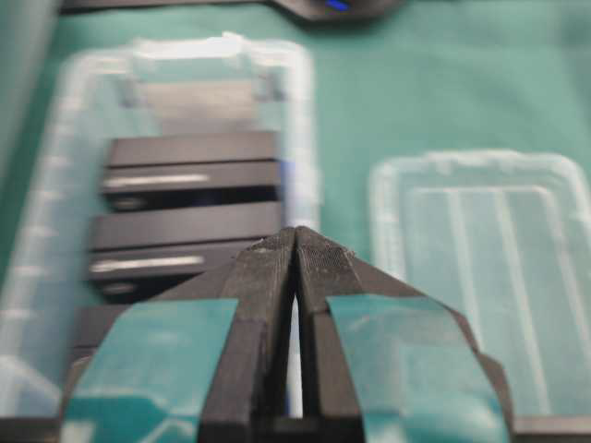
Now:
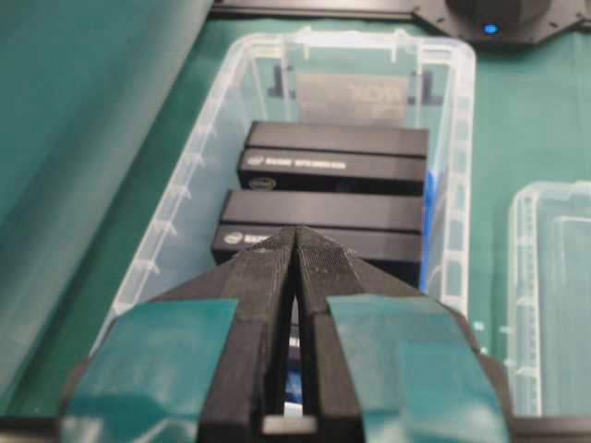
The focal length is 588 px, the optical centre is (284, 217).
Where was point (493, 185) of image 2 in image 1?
[353, 163]
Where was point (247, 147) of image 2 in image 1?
[107, 168]
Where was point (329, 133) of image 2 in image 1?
[186, 144]
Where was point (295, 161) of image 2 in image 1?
[156, 178]
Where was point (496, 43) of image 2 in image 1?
[345, 20]
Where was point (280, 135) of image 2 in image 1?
[138, 151]
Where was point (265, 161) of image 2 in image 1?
[127, 181]
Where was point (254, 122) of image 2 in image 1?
[111, 140]
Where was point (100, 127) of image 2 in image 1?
out of view
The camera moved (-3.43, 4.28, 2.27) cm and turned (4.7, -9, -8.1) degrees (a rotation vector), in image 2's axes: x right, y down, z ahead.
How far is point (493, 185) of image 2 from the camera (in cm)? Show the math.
In image 1: (353, 163)
Lens distortion: small
Corrected for the turn = (353, 163) rotated by (-4.7, 9, 8.1) degrees = (452, 228)
Parallax in y = 228 − 185 = 43 px
Pixels from centre = 228 − 217 = 11 px
Depth = (focal length × move down − pixels from centre × move ahead) ÷ parallax = (588 × 4.28 − 11 × 2.27) ÷ 43 = (2516.64 − 24.97) ÷ 43 = 2491.67 ÷ 43 = 57.9 cm
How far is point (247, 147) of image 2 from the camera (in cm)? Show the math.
In image 1: (107, 168)
Lens distortion: small
Corrected for the turn = (107, 168) rotated by (-4.7, 9, 8.1) degrees = (209, 200)
Parallax in y = 200 − 147 = 53 px
Pixels from centre = 200 − 217 = -17 px
Depth = (focal length × move down − pixels from centre × move ahead) ÷ parallax = (588 × 4.28 − (-17) × 2.27) ÷ 53 = (2516.64 − (-38.59)) ÷ 53 = 2555.23 ÷ 53 = 48.2 cm
